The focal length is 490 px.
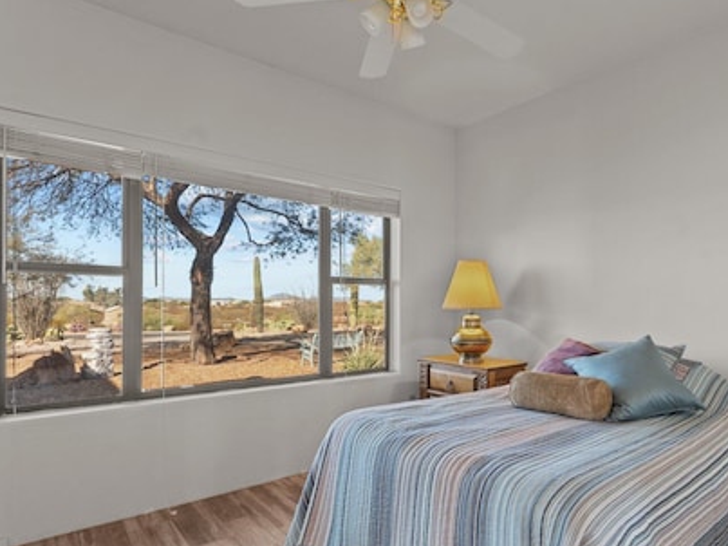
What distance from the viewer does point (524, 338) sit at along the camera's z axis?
11.4 ft

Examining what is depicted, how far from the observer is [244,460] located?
10.00 ft

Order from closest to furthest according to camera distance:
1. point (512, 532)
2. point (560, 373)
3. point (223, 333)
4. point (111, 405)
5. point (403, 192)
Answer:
point (512, 532), point (560, 373), point (111, 405), point (223, 333), point (403, 192)

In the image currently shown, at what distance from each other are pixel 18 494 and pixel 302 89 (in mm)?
2696

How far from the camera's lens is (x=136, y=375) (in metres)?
2.89

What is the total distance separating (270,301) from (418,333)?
3.89 feet

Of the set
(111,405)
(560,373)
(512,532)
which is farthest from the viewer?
(111,405)

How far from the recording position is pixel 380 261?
3888 millimetres

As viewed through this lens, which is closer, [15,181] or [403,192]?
[15,181]

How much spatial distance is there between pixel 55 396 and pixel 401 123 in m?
2.82

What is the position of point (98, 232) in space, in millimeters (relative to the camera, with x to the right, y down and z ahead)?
(-1375, -198, 2851)

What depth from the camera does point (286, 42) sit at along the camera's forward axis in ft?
9.82

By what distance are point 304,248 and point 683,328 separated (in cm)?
247

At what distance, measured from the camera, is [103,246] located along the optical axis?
9.37ft

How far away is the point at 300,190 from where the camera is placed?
11.1 ft

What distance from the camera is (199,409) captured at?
293cm

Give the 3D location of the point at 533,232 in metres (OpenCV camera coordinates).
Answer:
(1.24, -0.29, 3.46)

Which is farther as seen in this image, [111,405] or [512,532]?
[111,405]

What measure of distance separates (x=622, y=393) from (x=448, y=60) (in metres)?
2.17

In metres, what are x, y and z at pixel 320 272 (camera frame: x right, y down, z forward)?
(-0.28, 0.01, 3.61)

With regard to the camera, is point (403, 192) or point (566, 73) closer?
point (566, 73)

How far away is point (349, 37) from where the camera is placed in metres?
2.88

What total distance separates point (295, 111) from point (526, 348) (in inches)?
89.5
